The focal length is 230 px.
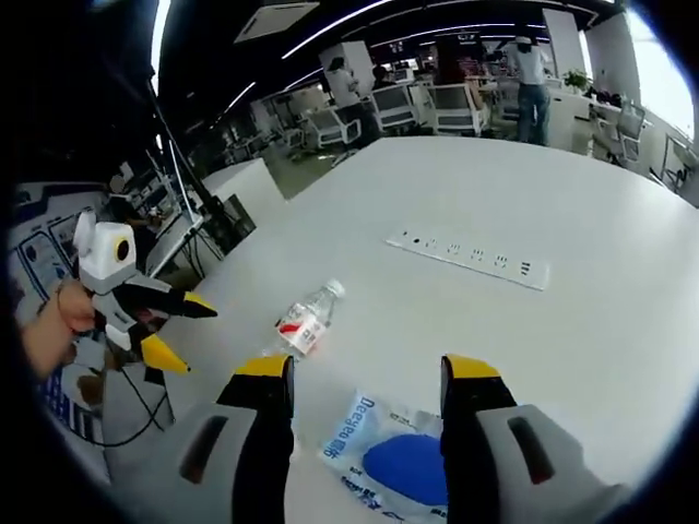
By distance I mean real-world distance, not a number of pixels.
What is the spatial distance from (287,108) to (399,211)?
531.8cm

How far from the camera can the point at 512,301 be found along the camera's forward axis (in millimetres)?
260

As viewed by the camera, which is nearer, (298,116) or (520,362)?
(520,362)

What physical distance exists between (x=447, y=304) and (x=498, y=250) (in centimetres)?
13.2

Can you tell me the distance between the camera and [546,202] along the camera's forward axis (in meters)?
0.362

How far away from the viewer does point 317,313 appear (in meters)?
0.305

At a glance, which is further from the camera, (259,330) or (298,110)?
(298,110)

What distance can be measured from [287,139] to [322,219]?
4583mm

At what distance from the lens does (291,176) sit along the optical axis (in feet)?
11.804

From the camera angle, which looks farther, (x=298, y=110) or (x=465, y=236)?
(x=298, y=110)

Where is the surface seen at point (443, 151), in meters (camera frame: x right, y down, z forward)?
(0.273, -0.344, 0.679)

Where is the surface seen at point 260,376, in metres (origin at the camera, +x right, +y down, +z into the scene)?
(-0.042, 0.050, 0.079)

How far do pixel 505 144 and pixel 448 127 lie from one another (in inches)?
67.75

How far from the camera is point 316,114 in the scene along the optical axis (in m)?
2.697

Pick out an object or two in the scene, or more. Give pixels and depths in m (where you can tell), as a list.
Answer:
- packet (388, 453)
- bottle (307, 318): 0.295 m

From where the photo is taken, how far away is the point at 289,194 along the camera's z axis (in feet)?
9.567

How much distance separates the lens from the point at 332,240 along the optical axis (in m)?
0.495

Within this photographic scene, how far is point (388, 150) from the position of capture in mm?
831
